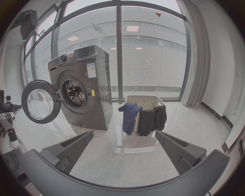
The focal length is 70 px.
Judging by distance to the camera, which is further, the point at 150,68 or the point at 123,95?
the point at 123,95

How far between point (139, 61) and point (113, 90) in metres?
0.743

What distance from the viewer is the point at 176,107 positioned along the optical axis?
1.095 m

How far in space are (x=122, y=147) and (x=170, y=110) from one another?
1.036 meters

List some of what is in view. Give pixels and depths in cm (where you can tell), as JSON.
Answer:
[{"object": "laundry basket", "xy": [145, 102], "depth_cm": 78.7}, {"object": "curtain", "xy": [196, 64]}]

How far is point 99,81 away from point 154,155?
2.621 ft

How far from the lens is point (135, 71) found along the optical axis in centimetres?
116.6

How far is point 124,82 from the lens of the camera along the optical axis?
1.263m

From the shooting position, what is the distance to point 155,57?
1027 mm

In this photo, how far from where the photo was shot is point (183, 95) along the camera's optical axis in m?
1.118

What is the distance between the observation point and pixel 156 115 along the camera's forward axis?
0.537 metres

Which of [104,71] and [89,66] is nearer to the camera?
[89,66]

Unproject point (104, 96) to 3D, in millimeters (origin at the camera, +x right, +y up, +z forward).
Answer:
(-172, 9, 630)

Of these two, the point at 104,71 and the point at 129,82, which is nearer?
the point at 104,71

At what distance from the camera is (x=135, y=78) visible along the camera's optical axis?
4.026 ft

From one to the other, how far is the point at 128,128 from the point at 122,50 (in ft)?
3.916

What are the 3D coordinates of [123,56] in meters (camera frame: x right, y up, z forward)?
(0.018, 0.728, 1.055)

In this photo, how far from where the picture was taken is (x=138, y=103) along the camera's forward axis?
802 millimetres
